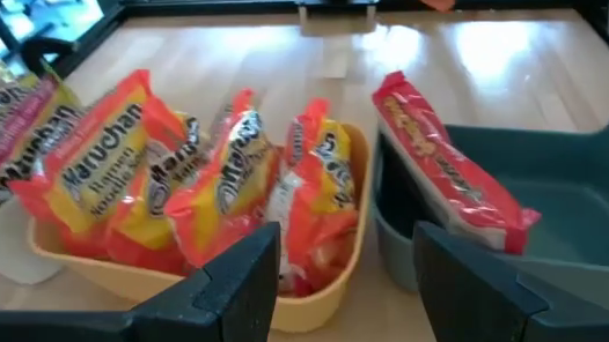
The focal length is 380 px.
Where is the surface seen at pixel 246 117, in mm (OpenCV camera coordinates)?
(-38, -35, 243)

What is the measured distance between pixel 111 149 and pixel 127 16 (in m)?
0.497

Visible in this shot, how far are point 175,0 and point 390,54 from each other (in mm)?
388

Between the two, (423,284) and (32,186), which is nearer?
(423,284)

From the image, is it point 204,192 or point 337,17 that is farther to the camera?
point 337,17

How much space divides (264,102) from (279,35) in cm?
16.9

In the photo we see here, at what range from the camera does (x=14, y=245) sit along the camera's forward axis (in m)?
0.258

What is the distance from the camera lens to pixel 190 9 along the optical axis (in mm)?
628

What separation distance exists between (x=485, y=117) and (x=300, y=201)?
287 millimetres

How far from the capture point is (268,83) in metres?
0.467

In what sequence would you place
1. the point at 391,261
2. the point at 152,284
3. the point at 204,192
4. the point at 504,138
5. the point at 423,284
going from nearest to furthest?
the point at 423,284 → the point at 204,192 → the point at 152,284 → the point at 391,261 → the point at 504,138

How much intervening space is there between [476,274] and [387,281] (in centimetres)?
21.0

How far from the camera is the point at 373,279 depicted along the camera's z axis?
27.2 cm

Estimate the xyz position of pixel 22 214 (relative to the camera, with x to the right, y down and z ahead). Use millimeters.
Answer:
(-190, 29, 253)

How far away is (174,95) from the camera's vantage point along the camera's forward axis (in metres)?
0.465

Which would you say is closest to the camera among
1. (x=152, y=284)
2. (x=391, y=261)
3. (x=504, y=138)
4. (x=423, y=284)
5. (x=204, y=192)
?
(x=423, y=284)

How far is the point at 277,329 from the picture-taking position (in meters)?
0.252

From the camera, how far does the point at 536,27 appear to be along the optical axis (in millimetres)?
515

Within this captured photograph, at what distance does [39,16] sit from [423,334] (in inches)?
148.69

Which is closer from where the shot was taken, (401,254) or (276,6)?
(401,254)

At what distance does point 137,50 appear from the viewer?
0.559 meters

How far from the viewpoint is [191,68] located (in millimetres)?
508

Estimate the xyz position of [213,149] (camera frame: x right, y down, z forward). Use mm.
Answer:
(-52, -12, 217)
